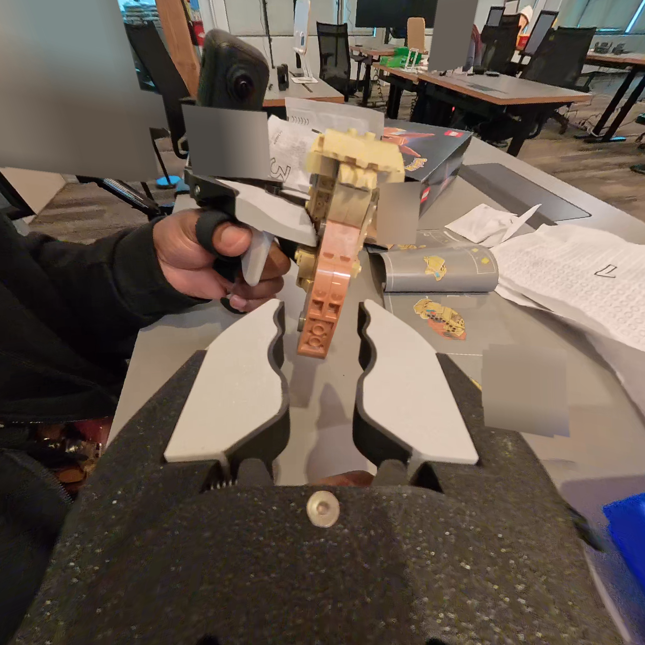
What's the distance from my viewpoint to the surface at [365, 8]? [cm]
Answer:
It's 406.7 cm away.
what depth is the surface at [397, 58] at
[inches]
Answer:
Roughly 122.0 in.
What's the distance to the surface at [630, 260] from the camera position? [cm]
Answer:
It's roughly 30.4 cm from the lens.
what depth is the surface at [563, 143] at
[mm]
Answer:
I'd estimate 3412 mm.
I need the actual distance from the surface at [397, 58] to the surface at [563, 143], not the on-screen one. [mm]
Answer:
Somewhere around 2330 mm.
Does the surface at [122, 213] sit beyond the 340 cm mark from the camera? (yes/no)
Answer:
No.
